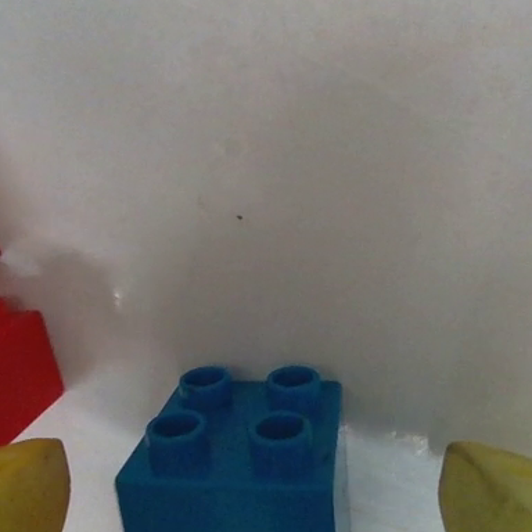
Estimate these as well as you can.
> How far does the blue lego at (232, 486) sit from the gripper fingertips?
The distance separating the blue lego at (232, 486) from the fingertips is 1.9 cm.
